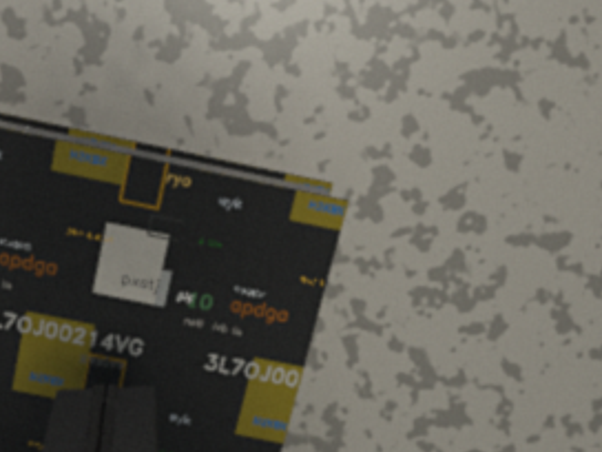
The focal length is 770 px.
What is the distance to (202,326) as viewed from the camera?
0.187m

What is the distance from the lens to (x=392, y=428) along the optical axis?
22.6 centimetres

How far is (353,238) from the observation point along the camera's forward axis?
209 mm

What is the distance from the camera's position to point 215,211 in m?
0.180

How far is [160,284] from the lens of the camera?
0.601 ft

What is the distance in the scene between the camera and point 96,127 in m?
0.192

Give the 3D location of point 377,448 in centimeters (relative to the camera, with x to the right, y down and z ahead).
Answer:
(2.0, 6.3, 22.7)

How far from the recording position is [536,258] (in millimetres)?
218

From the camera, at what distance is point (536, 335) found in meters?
0.224
